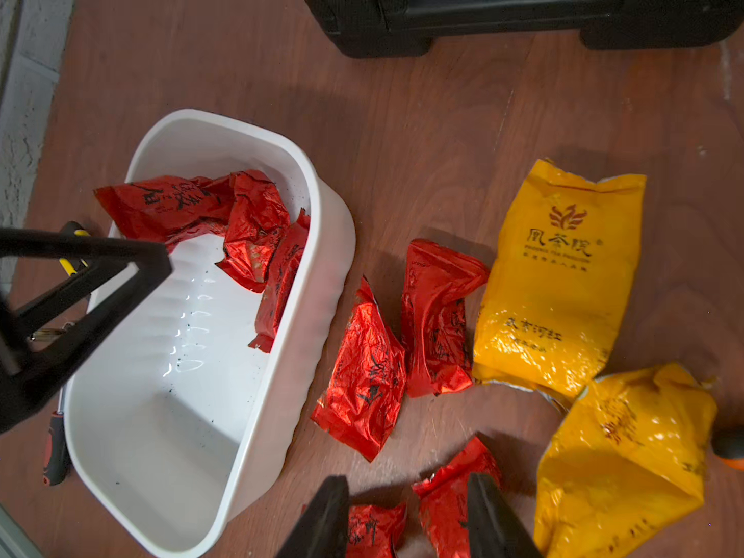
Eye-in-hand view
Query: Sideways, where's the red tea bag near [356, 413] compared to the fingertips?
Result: Left by 3.6 centimeters.
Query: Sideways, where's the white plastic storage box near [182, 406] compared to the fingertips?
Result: Left by 19.4 centimeters.
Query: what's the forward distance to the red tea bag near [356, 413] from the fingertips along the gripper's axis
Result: 10.2 centimeters.
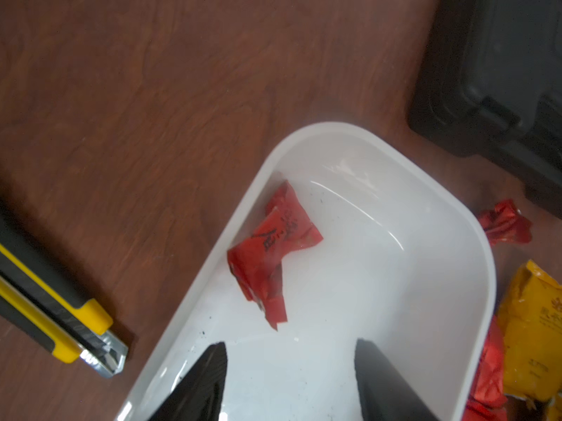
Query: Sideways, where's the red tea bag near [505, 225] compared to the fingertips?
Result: Right by 19.3 centimeters.
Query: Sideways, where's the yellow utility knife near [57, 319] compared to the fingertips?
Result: Left by 14.3 centimeters.
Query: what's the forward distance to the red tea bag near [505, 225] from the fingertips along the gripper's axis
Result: 12.5 centimeters.
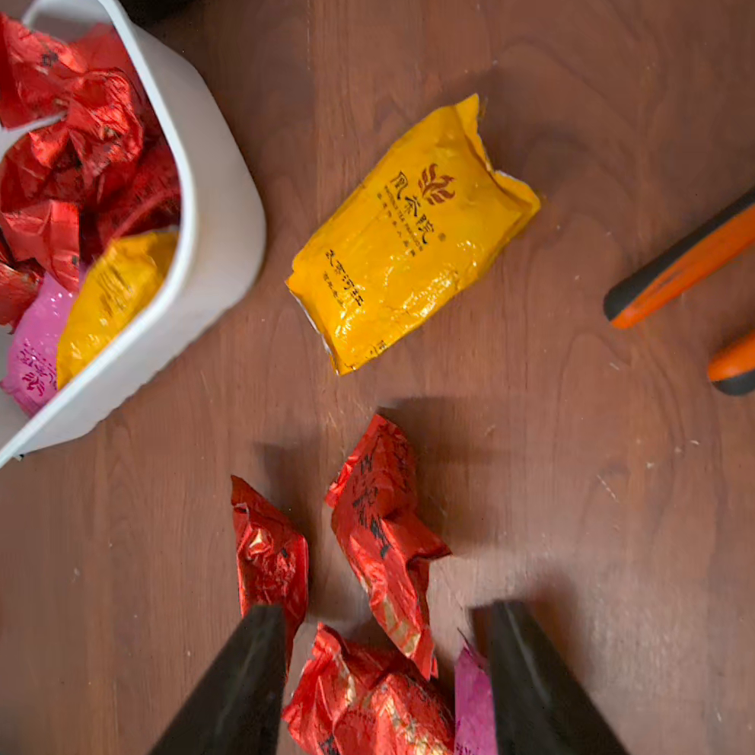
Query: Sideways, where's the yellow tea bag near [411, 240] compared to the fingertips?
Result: Right by 0.6 centimeters.
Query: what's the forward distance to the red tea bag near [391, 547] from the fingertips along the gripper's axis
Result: 7.3 centimeters.
